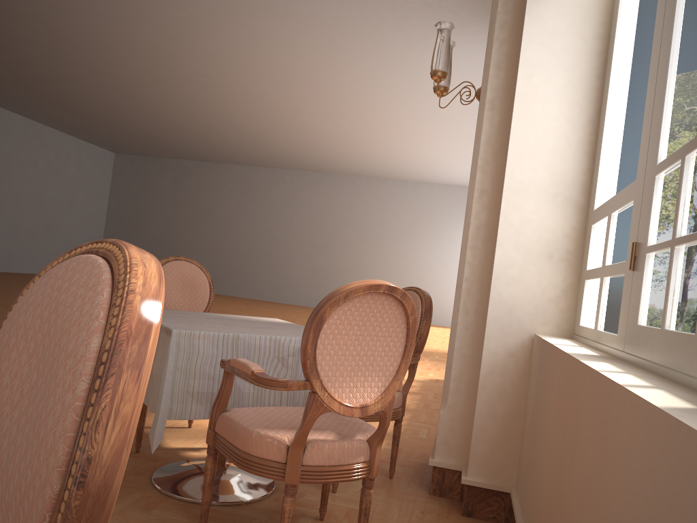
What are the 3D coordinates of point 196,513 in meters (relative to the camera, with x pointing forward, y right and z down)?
(2.21, -0.56, 0.90)

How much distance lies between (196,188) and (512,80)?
1693 centimetres

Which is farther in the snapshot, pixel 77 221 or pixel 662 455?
pixel 77 221

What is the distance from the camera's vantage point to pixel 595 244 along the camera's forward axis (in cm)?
230

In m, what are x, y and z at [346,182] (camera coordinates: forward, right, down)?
(17.74, -0.05, -2.55)

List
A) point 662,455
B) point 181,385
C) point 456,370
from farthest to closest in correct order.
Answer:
point 456,370
point 181,385
point 662,455

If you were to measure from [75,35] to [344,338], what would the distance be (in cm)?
900

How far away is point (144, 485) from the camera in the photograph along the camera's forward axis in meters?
2.42

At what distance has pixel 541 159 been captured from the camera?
2.54 metres

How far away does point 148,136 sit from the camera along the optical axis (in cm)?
1587

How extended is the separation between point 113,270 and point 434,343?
1041 cm

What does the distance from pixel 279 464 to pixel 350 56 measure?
746cm

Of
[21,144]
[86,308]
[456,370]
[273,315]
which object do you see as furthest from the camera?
[21,144]

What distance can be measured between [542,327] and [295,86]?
8350mm

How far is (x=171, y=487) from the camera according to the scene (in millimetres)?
2380

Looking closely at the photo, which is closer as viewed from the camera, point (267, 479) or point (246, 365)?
point (246, 365)

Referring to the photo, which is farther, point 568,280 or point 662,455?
point 568,280

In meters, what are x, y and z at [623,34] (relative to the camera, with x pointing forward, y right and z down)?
(2.26, 1.03, -0.88)

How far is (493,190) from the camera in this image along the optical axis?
9.01 feet

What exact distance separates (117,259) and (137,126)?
15.3 meters

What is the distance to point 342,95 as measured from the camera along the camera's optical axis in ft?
33.4

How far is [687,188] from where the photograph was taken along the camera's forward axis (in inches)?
51.9

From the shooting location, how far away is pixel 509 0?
2.77m
